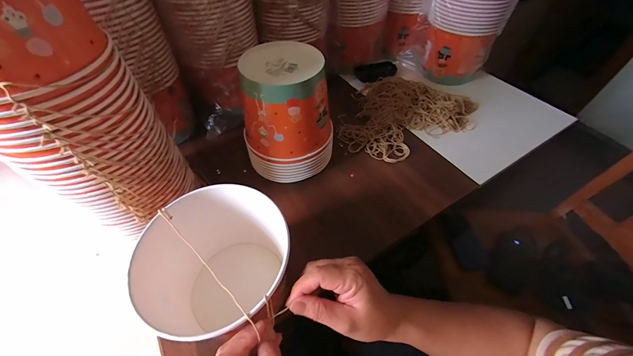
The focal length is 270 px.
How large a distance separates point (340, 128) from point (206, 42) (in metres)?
0.303

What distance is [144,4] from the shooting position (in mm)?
409

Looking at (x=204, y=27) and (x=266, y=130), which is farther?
(x=204, y=27)

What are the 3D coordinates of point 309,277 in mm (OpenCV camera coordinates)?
(-7, 96, 256)

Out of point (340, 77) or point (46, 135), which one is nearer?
point (46, 135)

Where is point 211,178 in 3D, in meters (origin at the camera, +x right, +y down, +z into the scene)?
(-0.202, 0.000, 0.513)

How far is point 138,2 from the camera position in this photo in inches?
15.70

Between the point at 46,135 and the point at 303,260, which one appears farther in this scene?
the point at 303,260

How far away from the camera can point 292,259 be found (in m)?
0.398

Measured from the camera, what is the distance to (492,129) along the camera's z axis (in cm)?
84.1

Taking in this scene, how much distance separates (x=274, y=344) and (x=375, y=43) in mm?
712

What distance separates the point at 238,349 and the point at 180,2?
0.490 m

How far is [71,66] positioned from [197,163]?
29.5 centimetres

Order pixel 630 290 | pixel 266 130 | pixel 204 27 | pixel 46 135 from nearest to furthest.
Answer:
1. pixel 46 135
2. pixel 266 130
3. pixel 204 27
4. pixel 630 290

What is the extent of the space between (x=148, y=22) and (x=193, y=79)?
0.412ft

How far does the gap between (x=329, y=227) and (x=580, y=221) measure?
798 millimetres

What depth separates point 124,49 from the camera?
0.399 meters

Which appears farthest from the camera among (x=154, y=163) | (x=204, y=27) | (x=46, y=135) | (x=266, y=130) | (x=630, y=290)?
(x=630, y=290)

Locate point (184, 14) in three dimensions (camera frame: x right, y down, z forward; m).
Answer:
(-0.218, -0.268, 0.439)

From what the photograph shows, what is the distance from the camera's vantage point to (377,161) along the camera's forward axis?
0.538 m

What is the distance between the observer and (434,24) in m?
0.631

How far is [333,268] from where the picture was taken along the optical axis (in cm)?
26.0

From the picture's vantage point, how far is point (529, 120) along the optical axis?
2.469 feet
